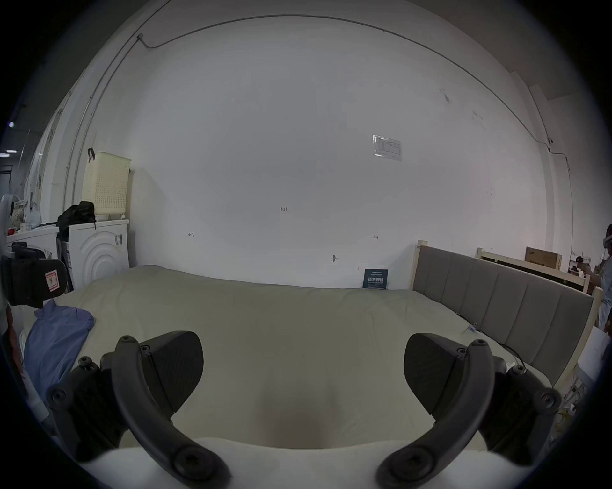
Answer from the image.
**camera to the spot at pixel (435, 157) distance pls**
107.8 centimetres

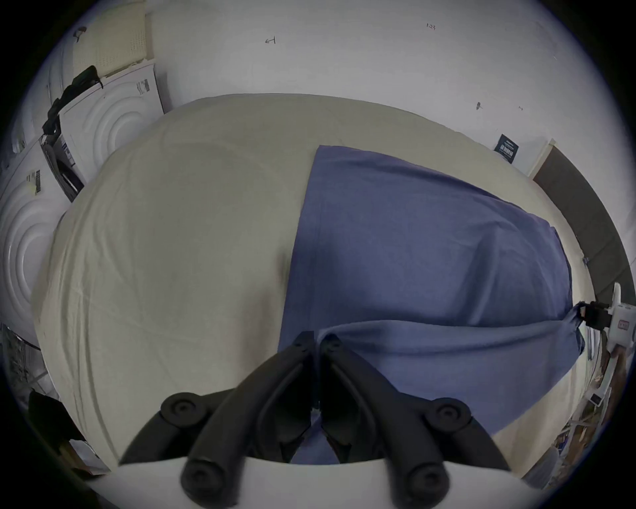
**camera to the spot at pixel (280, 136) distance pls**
28.5 centimetres

